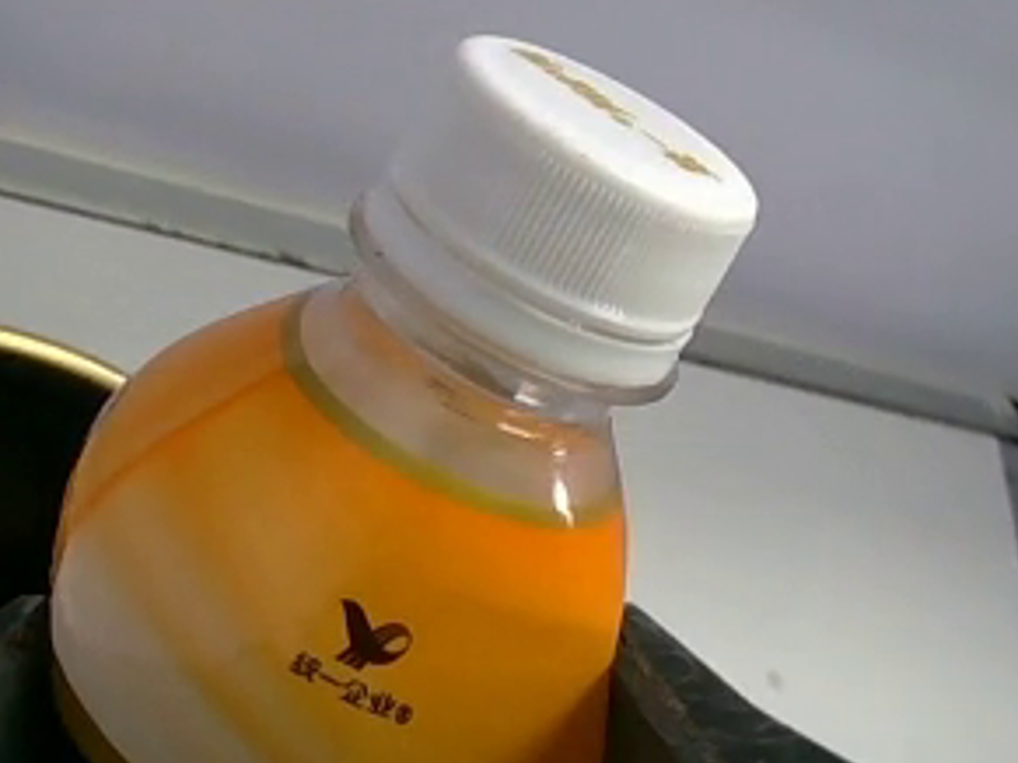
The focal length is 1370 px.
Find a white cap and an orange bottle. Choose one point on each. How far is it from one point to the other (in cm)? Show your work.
White cap: pixel (554, 211), depth ≈ 10.8 cm
Orange bottle: pixel (344, 565), depth ≈ 11.2 cm
Offset in the image plane ≈ 3.3 cm
Depth offset = 11.2 − 10.8 = 0.4 cm
Total distance = √(offset in the image plane² + depth offset²) = √(3.3² + 0.4²) = 3.3 cm
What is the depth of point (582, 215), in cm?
10.7
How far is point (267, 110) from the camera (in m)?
0.628
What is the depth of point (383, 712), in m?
0.113
